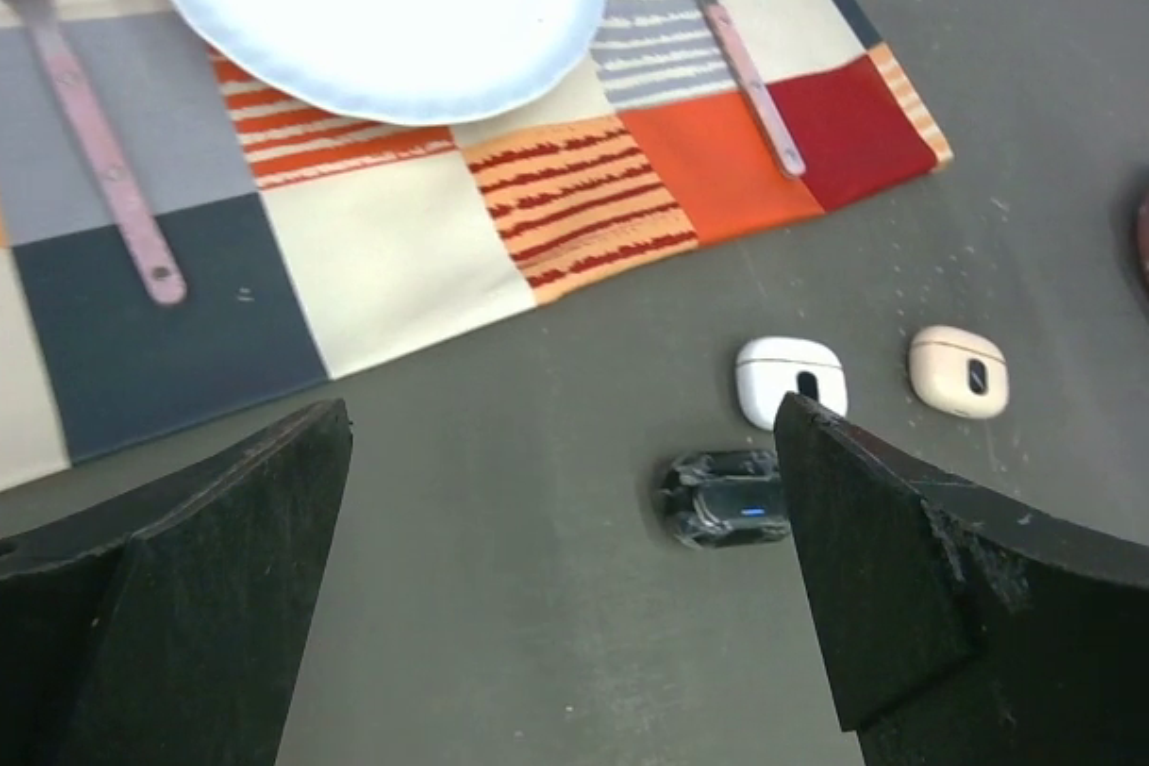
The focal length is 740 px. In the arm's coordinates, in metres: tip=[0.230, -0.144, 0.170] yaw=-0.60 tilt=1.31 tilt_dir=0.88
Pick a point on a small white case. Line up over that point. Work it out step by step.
Small white case: pixel (774, 366)
Where the gripper would land: (433, 529)
Offset right in the image ≈ 0.147 m
Offset up in the image ≈ 0.076 m
Image right, in the arm's axes = (cos(yaw), sin(yaw)) = (cos(-0.60), sin(-0.60)) = (0.825, -0.565)
Image up, in the arm's axes = (-sin(yaw), cos(yaw)) = (0.565, 0.825)
Move = offset right × image right + offset up × image up = 0.147 × (0.825, -0.565) + 0.076 × (0.565, 0.825) = (0.164, -0.020) m
Target = tip + move = (0.230, -0.144) + (0.164, -0.020) = (0.394, -0.164) m
Distance to move = √(0.164² + (-0.020)²) = 0.165 m
Lined up to begin with (within 0.02 m)? 0.165 ≥ 0.02, so no
